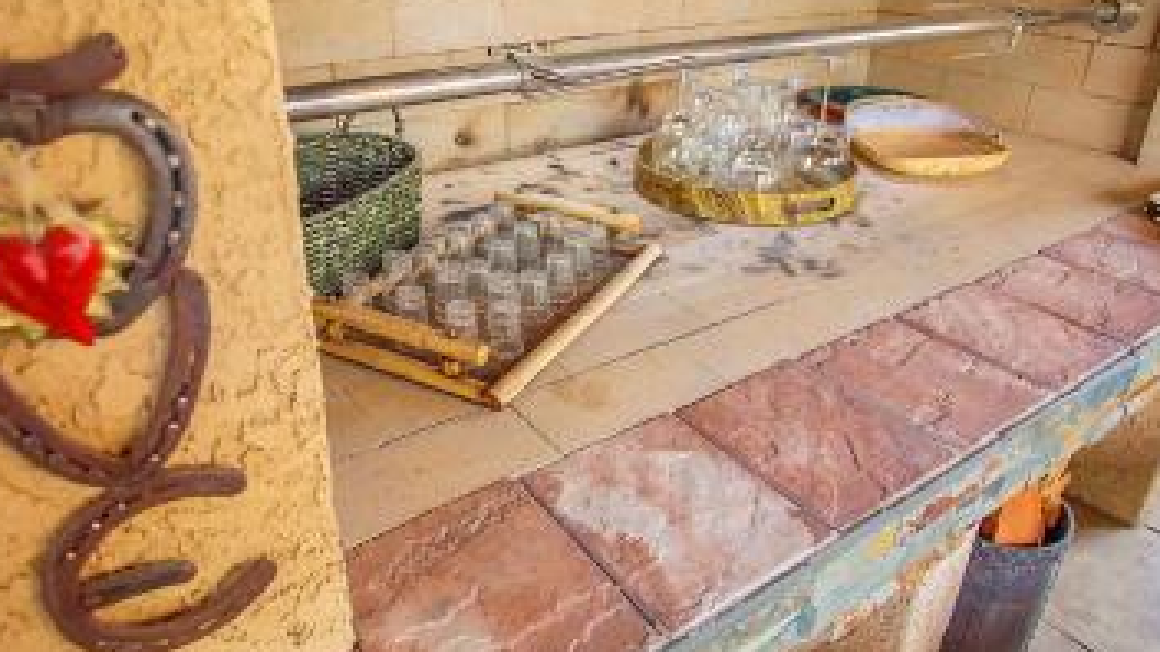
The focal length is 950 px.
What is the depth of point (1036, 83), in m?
2.232
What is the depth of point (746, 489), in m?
1.072
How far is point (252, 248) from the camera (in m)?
0.731
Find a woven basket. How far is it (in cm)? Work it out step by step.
Location: (357, 202)
Edge pixels: (331, 294), (374, 133)
Size in pixels = √((374 - 331)² + (294 - 133)²) = 167 px
Actual size ≈ 25.2 cm
Depth = focal length · actual size / size in pixels = 950 · 25.2 / 167 = 143.4 cm
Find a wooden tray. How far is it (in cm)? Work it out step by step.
Location: (469, 353)
Edge pixels: (331, 353), (660, 255)
Size in pixels = √((660 - 331)² + (353 - 255)²) = 343 px
Actual size ≈ 44.5 cm
Depth = focal length · actual size / size in pixels = 950 · 44.5 / 343 = 123.3 cm
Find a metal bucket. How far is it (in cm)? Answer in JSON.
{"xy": [993, 627], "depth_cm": 159.9}
